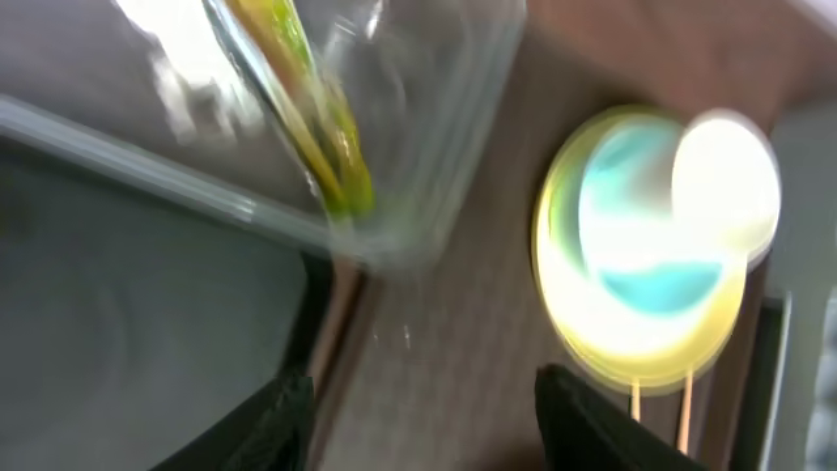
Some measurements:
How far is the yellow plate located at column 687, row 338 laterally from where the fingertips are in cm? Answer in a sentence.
Laterally, the yellow plate lies away from the gripper tips by 19.9 centimeters right.
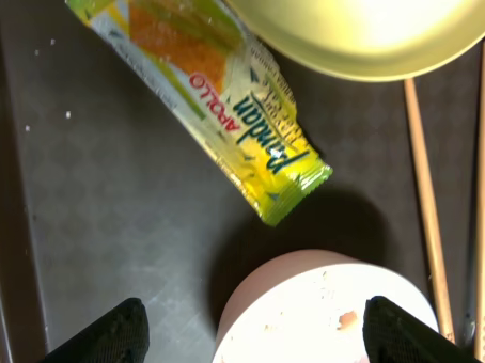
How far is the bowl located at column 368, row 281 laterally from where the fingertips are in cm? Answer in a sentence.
Laterally, the bowl located at column 368, row 281 lies away from the gripper tips by 6.0 centimeters right.
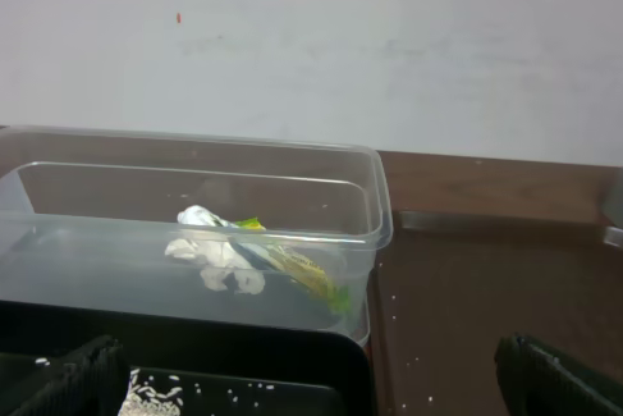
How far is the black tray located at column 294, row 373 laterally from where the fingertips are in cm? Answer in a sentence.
Laterally, the black tray located at column 294, row 373 lies away from the gripper tips by 0.9 centimeters left.
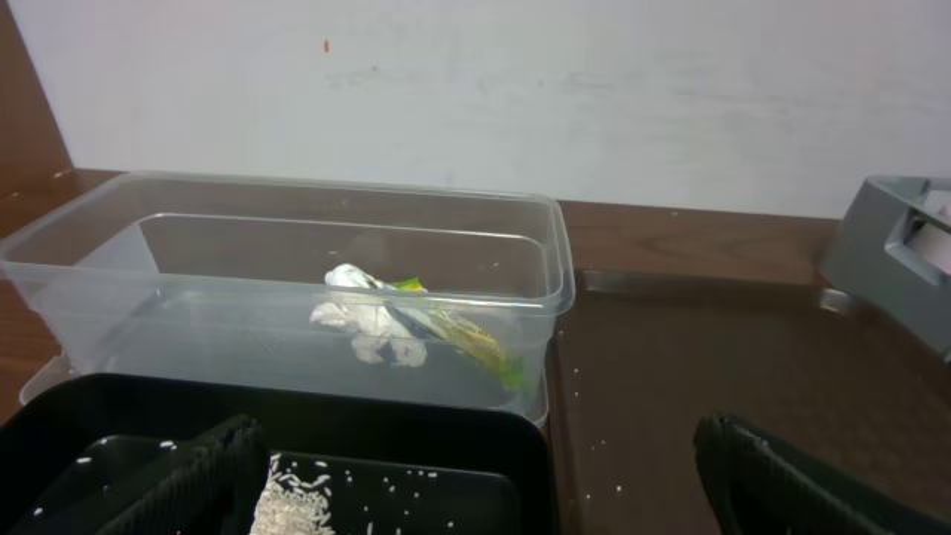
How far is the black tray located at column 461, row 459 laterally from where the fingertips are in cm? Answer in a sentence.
Laterally, the black tray located at column 461, row 459 lies away from the gripper tips by 0.9 centimeters left.
